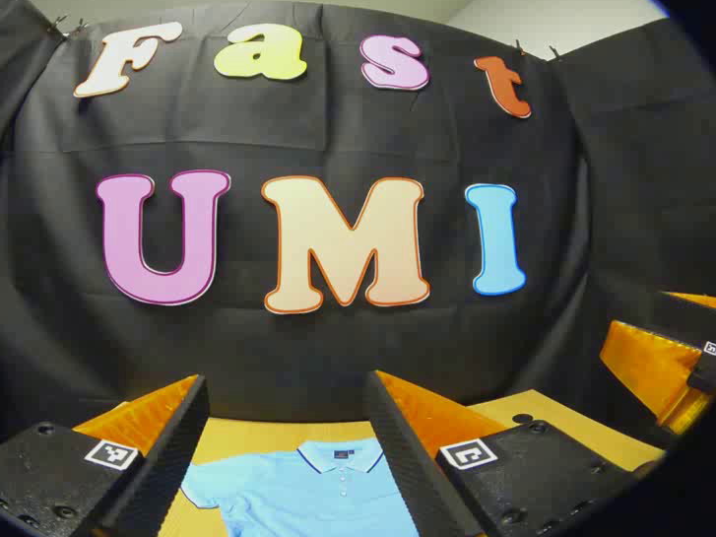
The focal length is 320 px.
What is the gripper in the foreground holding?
Nothing, its jaws are open.
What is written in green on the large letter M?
Nothing; the M is a plain cream letter with an orange-brown outline.
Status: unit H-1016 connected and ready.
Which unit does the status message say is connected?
H-1016
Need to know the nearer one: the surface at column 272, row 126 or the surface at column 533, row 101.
surface at column 272, row 126
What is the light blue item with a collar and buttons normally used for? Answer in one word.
Wearing
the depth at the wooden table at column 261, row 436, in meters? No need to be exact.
0.54
